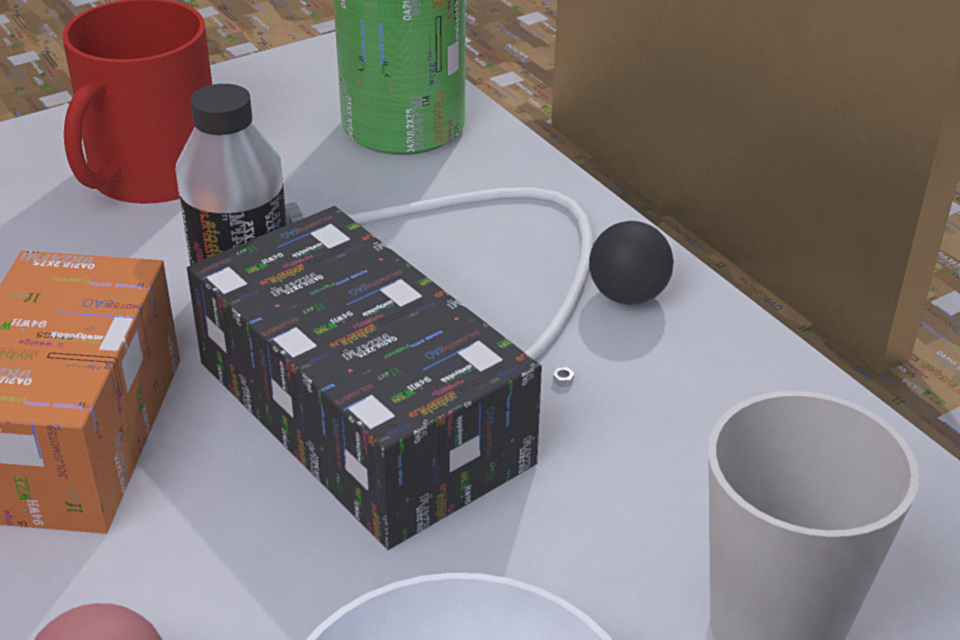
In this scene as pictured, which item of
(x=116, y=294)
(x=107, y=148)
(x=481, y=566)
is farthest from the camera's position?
(x=107, y=148)

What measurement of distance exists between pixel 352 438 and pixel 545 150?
1.149 feet

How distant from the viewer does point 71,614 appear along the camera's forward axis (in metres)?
0.528

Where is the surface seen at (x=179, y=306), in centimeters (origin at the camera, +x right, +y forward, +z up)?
(-16.8, 76.7, 0.8)

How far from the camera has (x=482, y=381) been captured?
0.620 m

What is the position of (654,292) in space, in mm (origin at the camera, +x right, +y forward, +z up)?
(96, 751, 15)

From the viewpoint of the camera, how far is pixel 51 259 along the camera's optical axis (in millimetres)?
686

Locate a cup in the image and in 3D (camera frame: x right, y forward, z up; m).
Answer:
(806, 486), at (0.139, 0.582, -0.071)

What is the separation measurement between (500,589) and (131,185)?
41.1 centimetres

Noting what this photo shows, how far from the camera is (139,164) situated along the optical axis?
0.829 m

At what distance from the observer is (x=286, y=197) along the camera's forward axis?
33.62 inches

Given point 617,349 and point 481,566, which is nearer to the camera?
point 481,566

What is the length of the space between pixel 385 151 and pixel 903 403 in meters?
1.060

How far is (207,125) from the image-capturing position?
68.8cm

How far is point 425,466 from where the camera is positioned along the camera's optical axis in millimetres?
611

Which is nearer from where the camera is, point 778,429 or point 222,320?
point 778,429

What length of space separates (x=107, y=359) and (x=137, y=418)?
0.159ft

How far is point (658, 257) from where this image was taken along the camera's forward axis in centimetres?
74.3
